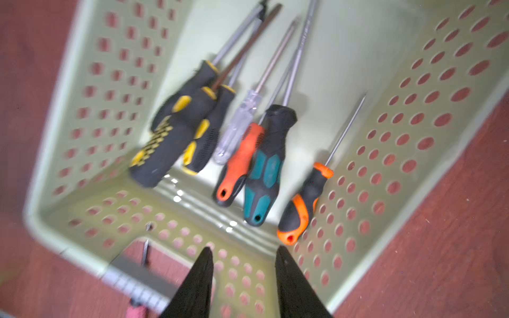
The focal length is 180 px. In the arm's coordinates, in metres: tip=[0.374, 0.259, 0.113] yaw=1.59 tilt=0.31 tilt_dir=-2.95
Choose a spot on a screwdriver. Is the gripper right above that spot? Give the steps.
Screwdriver: at (262, 182)
Going straight down, the gripper lands at: (253, 204)
Offset right in the image ~ 0.008 m
Offset up in the image ~ 0.020 m
Image right, in the arm's axes = (cos(yaw), sin(yaw)) = (cos(1.59), sin(1.59)) = (-0.019, 1.000)
Image up, in the arm's axes = (-sin(yaw), cos(yaw)) = (-1.000, -0.019)
Move = offset right * image right + offset up * image up = 0.008 * (-0.019, 1.000) + 0.020 * (-1.000, -0.019) = (-0.020, 0.008) m
Goal = tip + move = (0.374, 0.259) + (-0.020, 0.008) = (0.354, 0.267) m
Distance to move = sqrt((-0.020)**2 + 0.008**2) = 0.022 m
Lined up (within 0.02 m)? 0.022 >= 0.02, so no
